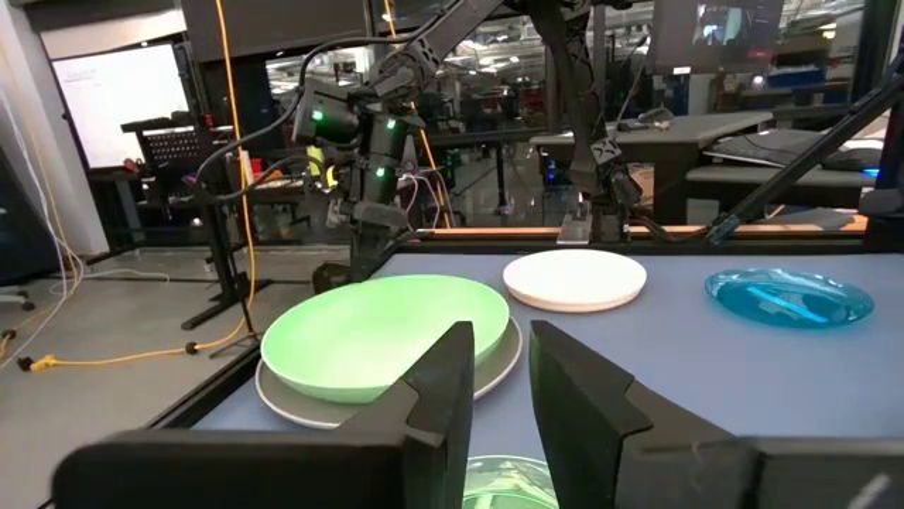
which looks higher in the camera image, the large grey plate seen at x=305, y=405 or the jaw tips The jaw tips.
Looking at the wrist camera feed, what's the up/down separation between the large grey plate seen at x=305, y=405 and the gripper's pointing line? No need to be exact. 19 centimeters down.
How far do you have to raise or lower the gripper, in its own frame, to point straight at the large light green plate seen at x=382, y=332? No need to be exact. 20 centimeters down.
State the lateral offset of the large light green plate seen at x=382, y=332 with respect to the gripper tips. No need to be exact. 10 centimeters left.
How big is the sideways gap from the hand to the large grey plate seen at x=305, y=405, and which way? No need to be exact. 14 centimeters left.
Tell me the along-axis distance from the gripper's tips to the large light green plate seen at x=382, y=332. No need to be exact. 36 centimeters.
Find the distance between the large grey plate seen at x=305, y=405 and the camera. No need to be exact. 38 centimeters.
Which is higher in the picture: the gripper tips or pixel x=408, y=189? Pixel x=408, y=189.
